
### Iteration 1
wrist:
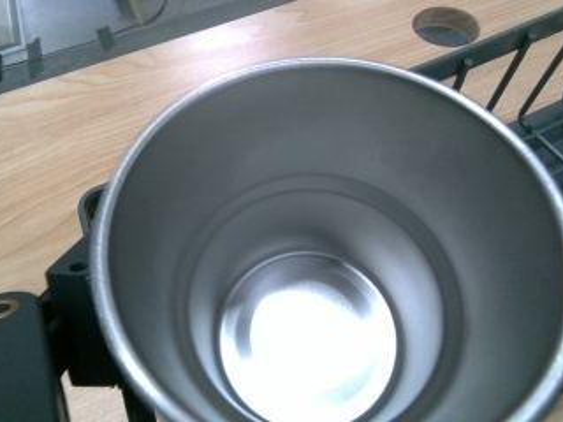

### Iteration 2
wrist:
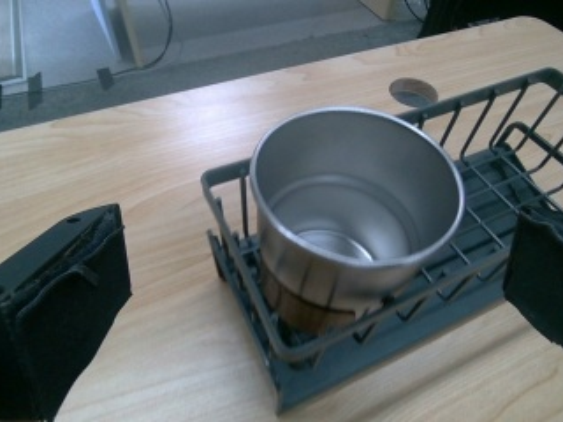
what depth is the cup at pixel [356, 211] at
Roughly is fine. Depth: 8 inches.
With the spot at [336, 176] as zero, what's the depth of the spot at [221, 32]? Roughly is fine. It's 55 inches deeper.
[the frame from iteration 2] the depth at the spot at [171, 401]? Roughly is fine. Estimated at 8 inches.
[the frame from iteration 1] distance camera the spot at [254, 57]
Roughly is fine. The depth is 11 inches.
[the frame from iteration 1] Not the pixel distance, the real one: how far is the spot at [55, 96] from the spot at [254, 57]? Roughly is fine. Close to 6 inches.
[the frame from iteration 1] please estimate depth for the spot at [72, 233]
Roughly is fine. Maybe 8 inches.
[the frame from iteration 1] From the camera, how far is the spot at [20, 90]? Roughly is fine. It's 11 inches away.
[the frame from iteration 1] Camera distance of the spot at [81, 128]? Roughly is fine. Close to 10 inches.
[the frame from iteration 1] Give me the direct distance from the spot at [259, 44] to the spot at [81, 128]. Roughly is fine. About 6 inches.
